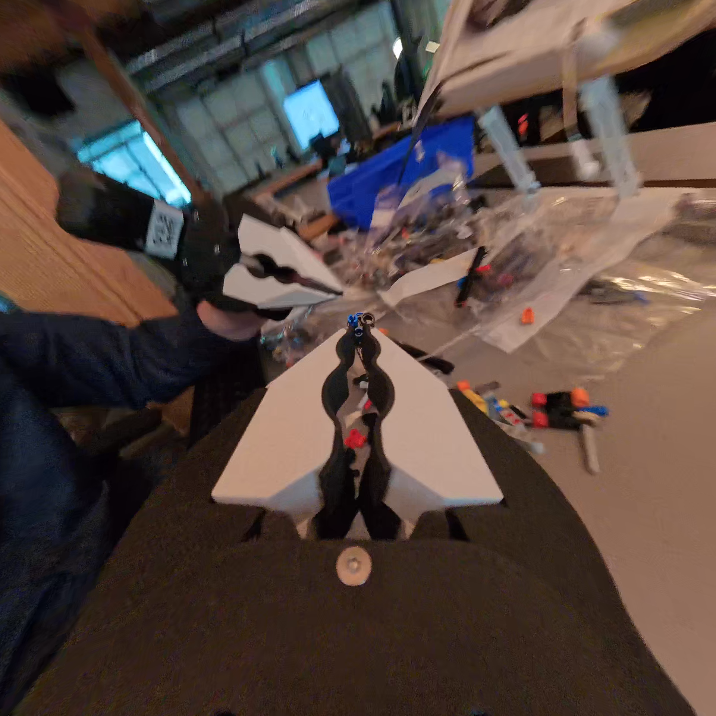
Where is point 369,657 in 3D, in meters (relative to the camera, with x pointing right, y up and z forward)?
(0.002, -0.040, 0.040)

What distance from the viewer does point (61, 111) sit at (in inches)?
169.76

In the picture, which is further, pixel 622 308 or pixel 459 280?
pixel 459 280

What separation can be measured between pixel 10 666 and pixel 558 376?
0.48m

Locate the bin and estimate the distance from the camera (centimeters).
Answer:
(387, 178), 59.6 centimeters

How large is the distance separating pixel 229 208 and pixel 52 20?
5.68m

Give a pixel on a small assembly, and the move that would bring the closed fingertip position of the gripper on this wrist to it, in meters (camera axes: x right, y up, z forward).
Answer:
[562, 407], offset (0.131, -0.046, 0.041)

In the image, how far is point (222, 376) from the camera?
16.11 inches

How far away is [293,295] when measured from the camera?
20.8 centimetres

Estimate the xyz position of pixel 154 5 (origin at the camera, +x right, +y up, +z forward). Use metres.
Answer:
(-2.198, 3.806, 3.246)

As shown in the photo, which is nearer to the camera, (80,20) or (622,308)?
(622,308)

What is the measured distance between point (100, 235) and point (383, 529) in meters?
0.26

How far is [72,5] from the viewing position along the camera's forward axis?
127.44 inches

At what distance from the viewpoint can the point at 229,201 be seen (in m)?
0.24

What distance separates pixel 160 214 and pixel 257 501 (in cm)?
25.3

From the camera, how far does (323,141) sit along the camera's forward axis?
4104 millimetres

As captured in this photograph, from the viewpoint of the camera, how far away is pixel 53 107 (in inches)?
165.77

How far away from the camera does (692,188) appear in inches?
12.37

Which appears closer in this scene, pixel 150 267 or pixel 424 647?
pixel 424 647
